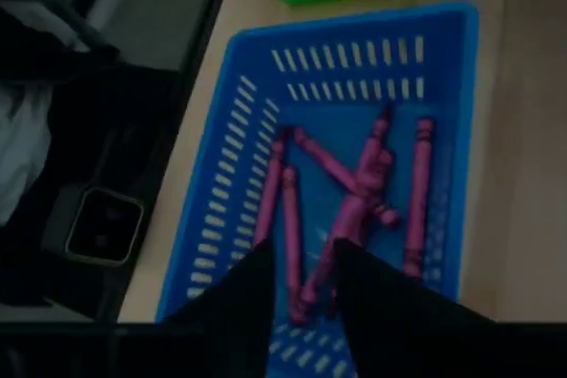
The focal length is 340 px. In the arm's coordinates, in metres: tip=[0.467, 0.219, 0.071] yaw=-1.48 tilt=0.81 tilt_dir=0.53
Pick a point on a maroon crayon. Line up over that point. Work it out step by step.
Maroon crayon: pixel (347, 226)
Spot straight below the gripper: (355, 274)
Error right in the picture ≈ 0.001 m
Error up in the picture ≈ 0.022 m
Picture right, in the arm's axes = (cos(yaw), sin(yaw)) = (cos(-1.48), sin(-1.48)) = (0.091, -0.996)
Picture up, in the arm's axes = (-sin(yaw), cos(yaw)) = (0.996, 0.091)
Move = error right × picture right + error up × picture up = 0.001 × (0.091, -0.996) + 0.022 × (0.996, 0.091) = (0.022, 0.001) m
Target = tip + move = (0.467, 0.219) + (0.022, 0.001) = (0.489, 0.220) m
Length of the move = √(0.022² + 0.001²) = 0.022 m
Lined up before moving (within 0.02 m)? 0.022 ≥ 0.02, so no
